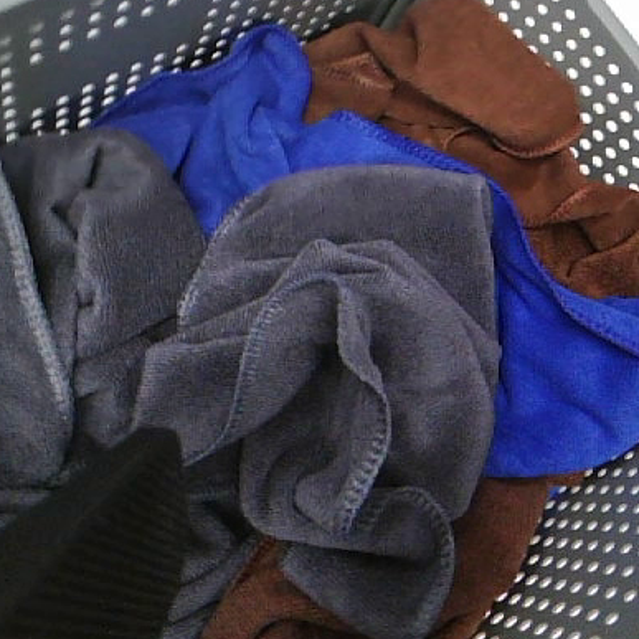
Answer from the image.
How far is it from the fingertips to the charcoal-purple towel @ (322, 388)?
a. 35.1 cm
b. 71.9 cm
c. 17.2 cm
c. 17.2 cm
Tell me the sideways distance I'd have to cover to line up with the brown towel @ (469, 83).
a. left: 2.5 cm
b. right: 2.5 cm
b. right: 2.5 cm
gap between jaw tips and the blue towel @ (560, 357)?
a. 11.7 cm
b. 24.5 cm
b. 24.5 cm
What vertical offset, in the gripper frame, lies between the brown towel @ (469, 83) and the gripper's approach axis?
up: 2.0 cm
